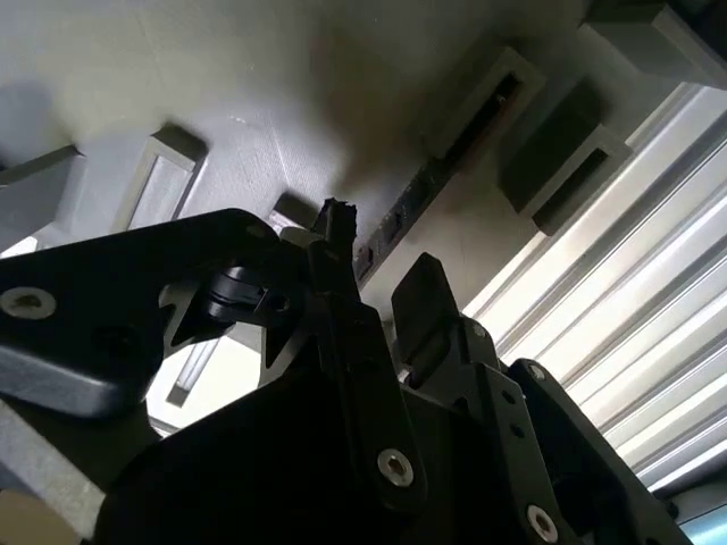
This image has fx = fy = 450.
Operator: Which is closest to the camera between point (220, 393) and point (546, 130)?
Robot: Point (546, 130)
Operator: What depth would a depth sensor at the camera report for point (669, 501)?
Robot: 25.3 centimetres
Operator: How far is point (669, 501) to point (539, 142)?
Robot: 23.1 centimetres
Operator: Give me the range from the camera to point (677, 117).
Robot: 15.5 centimetres
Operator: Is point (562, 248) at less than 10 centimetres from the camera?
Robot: No
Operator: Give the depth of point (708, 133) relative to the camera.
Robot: 15.7 centimetres
